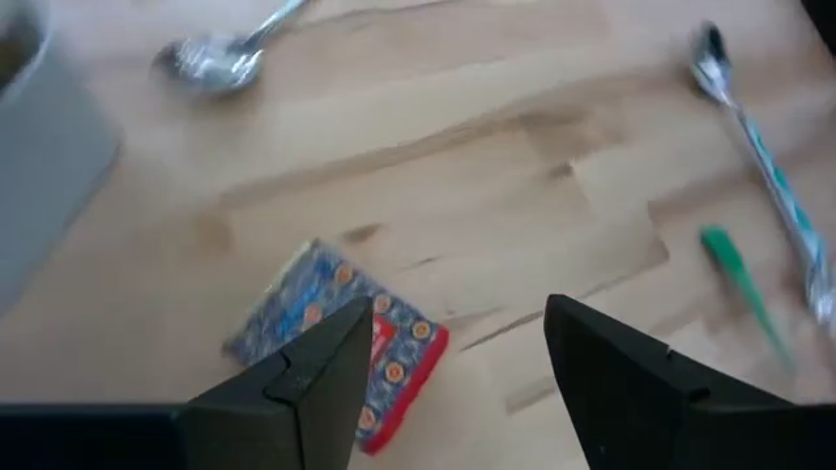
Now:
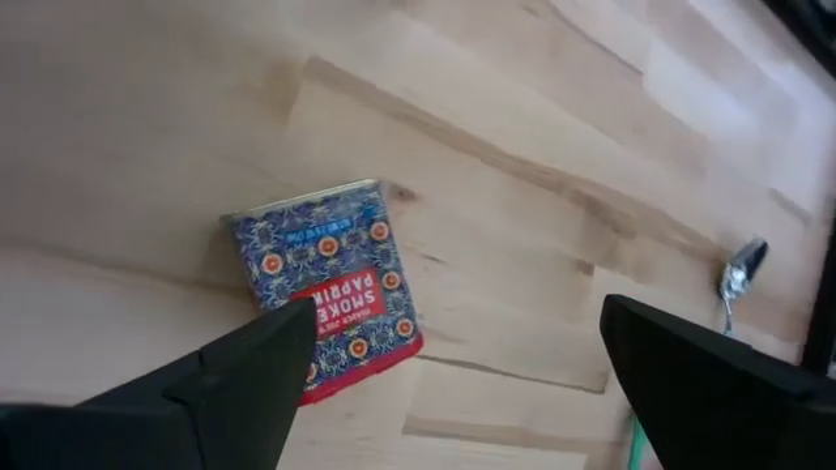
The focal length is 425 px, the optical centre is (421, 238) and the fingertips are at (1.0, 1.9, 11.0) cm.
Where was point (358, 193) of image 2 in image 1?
[305, 260]
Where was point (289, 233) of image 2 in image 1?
[275, 326]
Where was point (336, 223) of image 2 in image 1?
[306, 293]
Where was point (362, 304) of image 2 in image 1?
[375, 336]
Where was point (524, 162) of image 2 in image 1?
[442, 134]
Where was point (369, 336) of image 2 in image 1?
[396, 356]
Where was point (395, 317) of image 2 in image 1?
[408, 328]
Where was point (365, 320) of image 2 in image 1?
[386, 346]
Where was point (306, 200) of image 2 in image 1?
[269, 294]
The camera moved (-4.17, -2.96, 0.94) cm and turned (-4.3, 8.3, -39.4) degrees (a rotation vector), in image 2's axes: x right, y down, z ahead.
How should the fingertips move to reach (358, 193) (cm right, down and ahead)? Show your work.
In image 1: (305, 260)
Lens distortion: small
With the camera's turn undone = (305, 260) rotated by (4.3, -8.3, 39.4) degrees = (264, 127)
Disparity in x = 264 − 358 = -94 px
Pixels from centre = 264 − 421 = -157 px
Depth = (focal length × move right − pixels from centre × move ahead) / disparity = (425 × (-4.17) − (-157) × 0.94) / (-94) = (-1772.25 − (-147.58)) / (-94) = -1624.67 / (-94) = 17.3 cm
Right of the camera = (x − centre x) × depth / focal length = (358 − 421) × 17.3 / 425 = -2.6 cm
Down from the camera = (y − centre y) × depth / focal length = (193 − 238) × 17.3 / 425 = -1.8 cm
Offset = (right, down, depth) − fingertips = (-2.6, -1.8, 17.3) − (1.0, 1.9, 11.0) = (-3.6, -3.7, 6.3) cm
Would the fingertips close on that exact spot? no
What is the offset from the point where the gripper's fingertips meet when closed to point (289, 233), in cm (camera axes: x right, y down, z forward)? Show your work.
In image 1: (275, 326)
Lens distortion: small
With the camera's turn undone = (275, 326) rotated by (4.3, -8.3, 39.4) degrees = (193, 160)
Disparity in x = 193 − 289 = -96 px
Pixels from centre = 193 − 421 = -228 px
Depth = (focal length × move right − pixels from centre × move ahead) / disparity = (425 × (-4.17) − (-228) × 0.94) / (-96) = (-1772.25 − (-214.32)) / (-96) = -1557.93 / (-96) = 16.2 cm
Right of the camera = (x − centre x) × depth / focal length = (289 − 421) × 16.2 / 425 = -5.0 cm
Down from the camera = (y − centre y) × depth / focal length = (233 − 238) × 16.2 / 425 = -0.2 cm
Offset = (right, down, depth) − fingertips = (-5.0, -0.2, 16.2) − (1.0, 1.9, 11.0) = (-6.0, -2.1, 5.2) cm
Would the fingertips close on that exact spot? no
